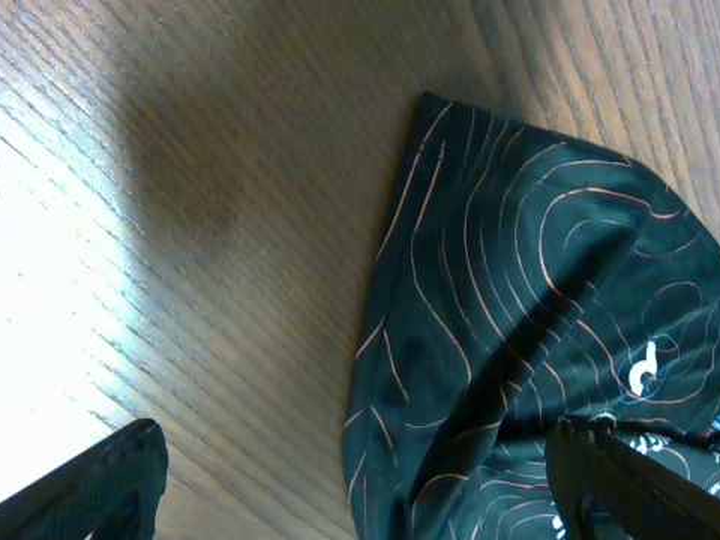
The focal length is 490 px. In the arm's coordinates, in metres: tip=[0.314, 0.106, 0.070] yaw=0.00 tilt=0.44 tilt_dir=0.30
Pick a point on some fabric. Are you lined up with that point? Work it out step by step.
Fabric: at (566, 305)
Going straight down, the gripper lands at: (255, 296)
Error right in the image ~ 0.139 m
Error up in the image ~ -0.023 m
Image right, in the arm's axes = (cos(yaw), sin(yaw)) = (cos(0.00), sin(0.00)) = (1.000, 0.000)
Image up, in the arm's axes = (-sin(yaw), cos(yaw)) = (0.000, 1.000)
Move = error right * image right + error up * image up = 0.139 * (1.000, 0.000) + (-0.023) * (0.000, 1.000) = (0.139, -0.023) m
Goal = tip + move = (0.314, 0.106) + (0.139, -0.023) = (0.453, 0.083) m
Distance to move = sqrt(0.139**2 + (-0.023)**2) = 0.141 m
Lined up (within 0.02 m)? 0.141 >= 0.02, so no
